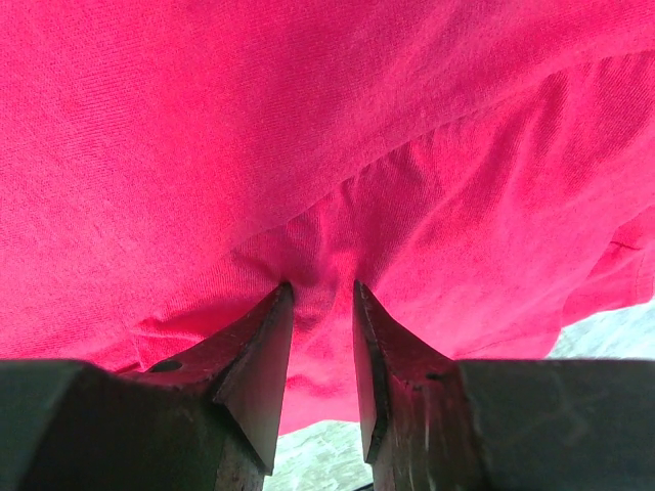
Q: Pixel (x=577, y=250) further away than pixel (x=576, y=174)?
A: Yes.
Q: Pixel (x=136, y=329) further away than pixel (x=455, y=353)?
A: No.
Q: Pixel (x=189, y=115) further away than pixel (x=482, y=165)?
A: No.
